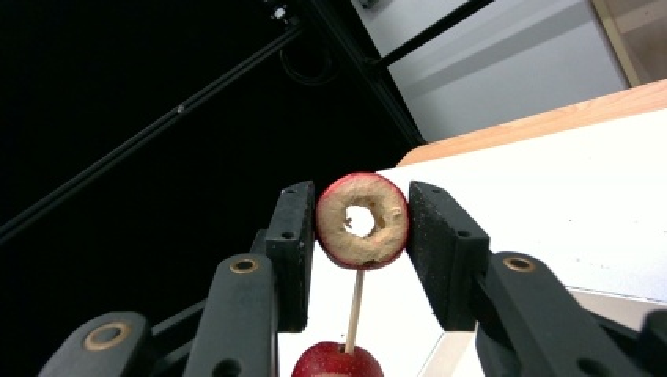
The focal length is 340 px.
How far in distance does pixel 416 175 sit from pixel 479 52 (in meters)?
1.160

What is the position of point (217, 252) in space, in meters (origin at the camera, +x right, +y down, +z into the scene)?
(-0.381, 0.213, 1.132)

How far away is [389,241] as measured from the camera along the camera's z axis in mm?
82

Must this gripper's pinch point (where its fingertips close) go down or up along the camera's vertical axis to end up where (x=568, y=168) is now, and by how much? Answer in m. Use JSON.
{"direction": "up", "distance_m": 0.024}

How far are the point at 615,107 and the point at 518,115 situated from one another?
1.213 meters

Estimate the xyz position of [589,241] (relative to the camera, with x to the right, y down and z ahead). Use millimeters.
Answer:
(178, 37, 235)

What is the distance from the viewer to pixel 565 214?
266 mm

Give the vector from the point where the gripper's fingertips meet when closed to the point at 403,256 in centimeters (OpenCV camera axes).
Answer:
(6.6, 6.6, 25.0)

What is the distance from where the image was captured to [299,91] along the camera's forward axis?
4.217 feet

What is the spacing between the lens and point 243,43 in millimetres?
1161

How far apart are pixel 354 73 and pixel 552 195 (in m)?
1.115

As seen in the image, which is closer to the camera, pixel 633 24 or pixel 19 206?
pixel 19 206

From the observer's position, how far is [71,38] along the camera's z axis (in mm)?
927

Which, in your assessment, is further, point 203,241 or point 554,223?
point 203,241

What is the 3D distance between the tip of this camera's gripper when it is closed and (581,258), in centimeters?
20.0

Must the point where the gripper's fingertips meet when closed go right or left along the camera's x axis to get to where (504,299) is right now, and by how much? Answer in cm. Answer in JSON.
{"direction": "right", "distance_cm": 2.1}

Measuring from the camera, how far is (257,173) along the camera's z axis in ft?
3.926

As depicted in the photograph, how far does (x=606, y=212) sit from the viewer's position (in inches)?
9.60

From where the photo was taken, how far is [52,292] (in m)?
0.921

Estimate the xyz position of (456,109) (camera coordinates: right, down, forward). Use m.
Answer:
(0.585, -0.373, 1.608)

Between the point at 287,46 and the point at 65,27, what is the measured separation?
2.124 ft

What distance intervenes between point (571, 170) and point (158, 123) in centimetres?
106.1

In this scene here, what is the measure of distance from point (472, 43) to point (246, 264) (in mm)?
1588

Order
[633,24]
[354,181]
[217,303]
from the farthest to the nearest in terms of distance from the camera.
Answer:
[633,24] → [354,181] → [217,303]

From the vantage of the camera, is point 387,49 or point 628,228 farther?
point 387,49

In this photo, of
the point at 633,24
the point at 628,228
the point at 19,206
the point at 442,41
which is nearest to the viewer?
the point at 628,228

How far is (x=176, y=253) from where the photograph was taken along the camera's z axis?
1.071m
